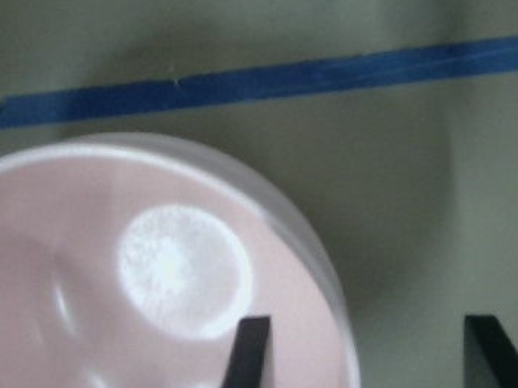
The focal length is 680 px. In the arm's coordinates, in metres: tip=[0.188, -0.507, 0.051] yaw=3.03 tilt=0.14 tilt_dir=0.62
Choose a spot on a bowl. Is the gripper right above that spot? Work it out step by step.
Bowl: pixel (65, 299)
Where the gripper would land: (373, 267)
Error right in the picture ≈ -0.096 m
Error up in the picture ≈ -0.009 m
Picture right, in the arm's axes = (cos(yaw), sin(yaw)) = (cos(3.03), sin(3.03)) = (-0.994, 0.111)
Picture up, in the arm's axes = (-sin(yaw), cos(yaw)) = (-0.111, -0.994)
Move = error right · picture right + error up · picture up = -0.096 · (-0.994, 0.111) + (-0.009) · (-0.111, -0.994) = (0.096, -0.002) m
Goal = tip + move = (0.188, -0.507) + (0.096, -0.002) = (0.284, -0.509) m
Distance to move = √(0.096² + (-0.002)²) = 0.096 m
Lined up (within 0.02 m)? 0.096 ≥ 0.02, so no
